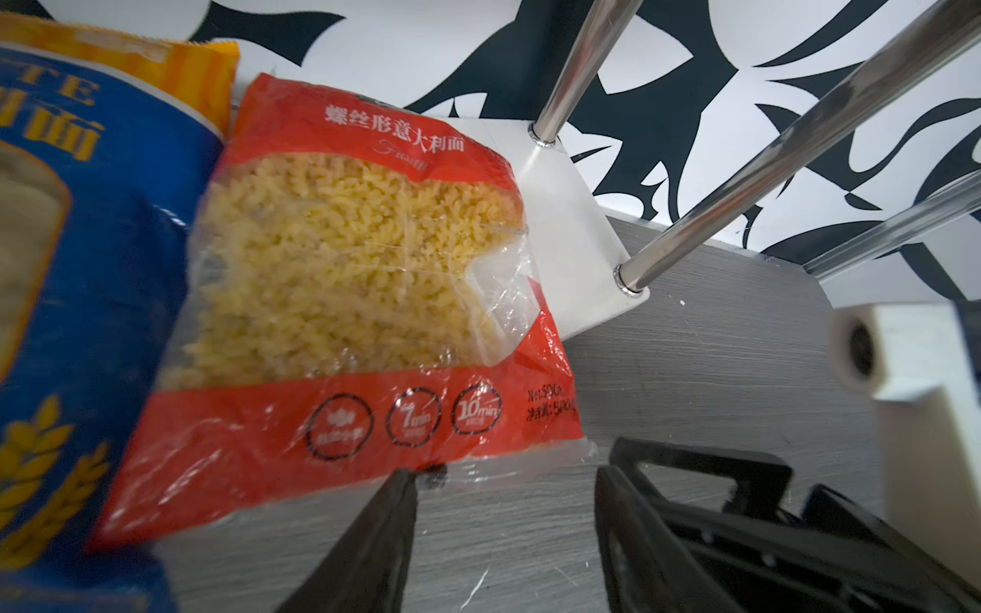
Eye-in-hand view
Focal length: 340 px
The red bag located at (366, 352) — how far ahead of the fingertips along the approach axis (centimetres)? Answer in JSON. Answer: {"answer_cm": 4.8}
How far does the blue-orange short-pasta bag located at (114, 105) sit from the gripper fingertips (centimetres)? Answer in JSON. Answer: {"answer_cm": 19.7}
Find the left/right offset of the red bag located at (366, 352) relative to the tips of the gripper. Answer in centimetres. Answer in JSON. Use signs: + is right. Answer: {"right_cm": -5.3}
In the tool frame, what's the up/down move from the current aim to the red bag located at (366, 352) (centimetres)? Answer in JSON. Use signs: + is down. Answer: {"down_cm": -0.8}
